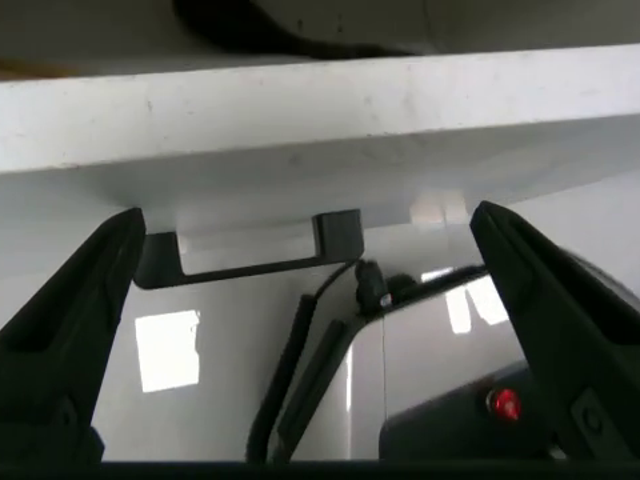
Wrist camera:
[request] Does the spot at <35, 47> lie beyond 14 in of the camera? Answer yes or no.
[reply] no
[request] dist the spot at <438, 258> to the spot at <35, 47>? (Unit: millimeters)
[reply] It comes to 275 mm.
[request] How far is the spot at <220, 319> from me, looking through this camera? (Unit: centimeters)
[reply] 26 cm from the camera.
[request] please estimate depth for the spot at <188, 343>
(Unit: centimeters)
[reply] Roughly 25 cm.
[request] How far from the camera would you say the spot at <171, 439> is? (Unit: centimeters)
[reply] Estimated at 24 cm.
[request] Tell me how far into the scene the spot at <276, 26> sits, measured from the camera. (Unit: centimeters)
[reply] About 28 cm.
